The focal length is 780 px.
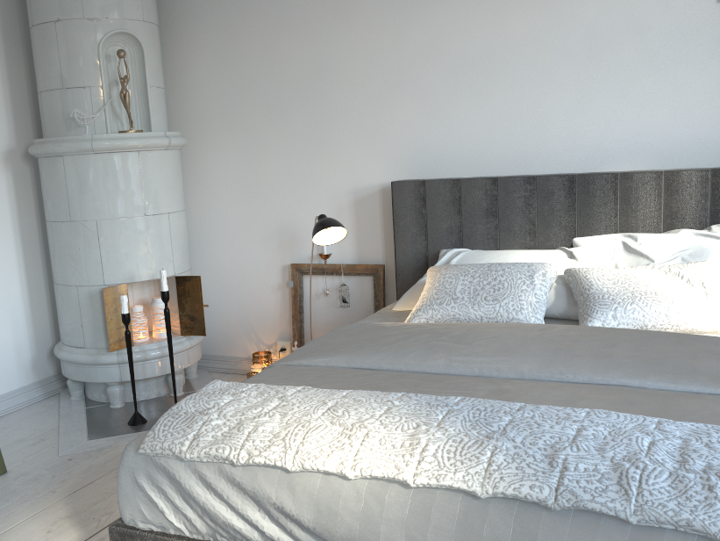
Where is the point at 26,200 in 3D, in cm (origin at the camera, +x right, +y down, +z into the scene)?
(-174, -36, 402)

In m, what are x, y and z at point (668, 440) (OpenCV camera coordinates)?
(0.62, 0.34, 1.57)

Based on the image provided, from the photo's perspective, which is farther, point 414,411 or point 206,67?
point 206,67

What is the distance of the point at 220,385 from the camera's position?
2109 millimetres

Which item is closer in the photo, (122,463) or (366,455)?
(366,455)

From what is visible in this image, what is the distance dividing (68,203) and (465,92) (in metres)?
1.94

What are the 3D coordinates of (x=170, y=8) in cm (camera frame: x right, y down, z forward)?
(-102, -141, 418)

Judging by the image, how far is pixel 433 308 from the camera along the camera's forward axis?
288cm

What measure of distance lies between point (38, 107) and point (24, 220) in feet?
2.00

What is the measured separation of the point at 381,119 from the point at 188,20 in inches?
48.4

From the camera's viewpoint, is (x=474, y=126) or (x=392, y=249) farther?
(x=392, y=249)

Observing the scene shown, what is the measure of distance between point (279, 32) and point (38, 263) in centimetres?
175

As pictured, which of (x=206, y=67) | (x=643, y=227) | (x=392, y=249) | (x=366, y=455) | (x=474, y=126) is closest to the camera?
(x=366, y=455)

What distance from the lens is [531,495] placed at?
1471mm

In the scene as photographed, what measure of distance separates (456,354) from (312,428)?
2.27 feet

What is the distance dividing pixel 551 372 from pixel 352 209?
1.94m

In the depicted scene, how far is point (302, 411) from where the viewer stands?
1857 millimetres

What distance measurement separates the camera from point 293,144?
4008 millimetres

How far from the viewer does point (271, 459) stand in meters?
1.71

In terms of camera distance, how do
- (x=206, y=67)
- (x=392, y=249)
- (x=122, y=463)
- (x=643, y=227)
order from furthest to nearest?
(x=206, y=67) > (x=392, y=249) > (x=643, y=227) > (x=122, y=463)

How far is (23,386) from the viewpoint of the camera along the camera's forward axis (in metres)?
4.00

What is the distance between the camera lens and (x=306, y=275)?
410cm

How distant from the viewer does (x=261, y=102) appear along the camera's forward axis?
4044 mm
